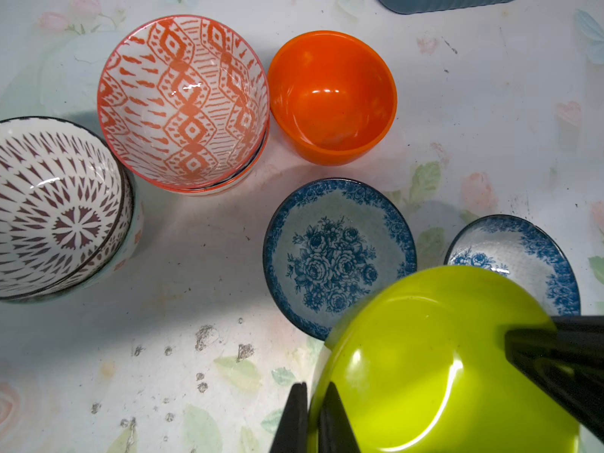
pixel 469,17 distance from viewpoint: 328 mm.
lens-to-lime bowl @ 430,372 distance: 128 mm.
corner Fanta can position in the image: Can't see any corner Fanta can.
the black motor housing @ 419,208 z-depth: Not in view.
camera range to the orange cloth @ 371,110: No orange cloth visible.
